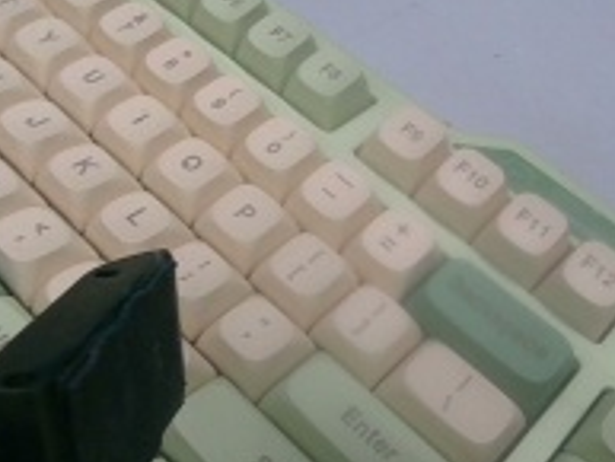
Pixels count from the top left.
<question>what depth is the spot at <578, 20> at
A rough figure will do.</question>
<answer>about 12 inches</answer>
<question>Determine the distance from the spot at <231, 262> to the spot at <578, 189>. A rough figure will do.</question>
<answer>about 4 inches</answer>
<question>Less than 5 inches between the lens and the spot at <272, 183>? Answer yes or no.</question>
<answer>no</answer>
